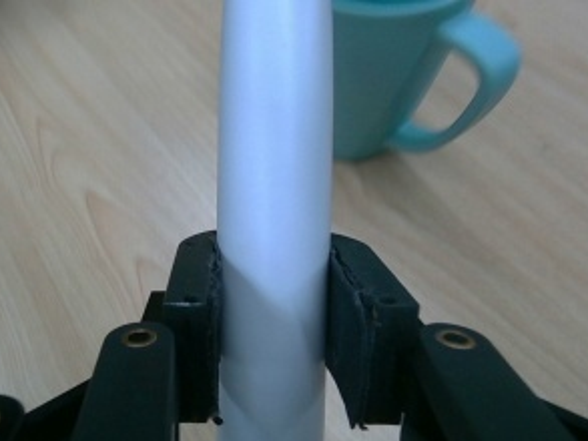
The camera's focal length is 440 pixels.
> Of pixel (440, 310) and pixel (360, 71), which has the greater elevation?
Pixel (360, 71) is higher.
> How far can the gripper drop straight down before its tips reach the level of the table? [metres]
The drop is 0.103 meters.
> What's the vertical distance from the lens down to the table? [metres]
It's 0.208 meters up.
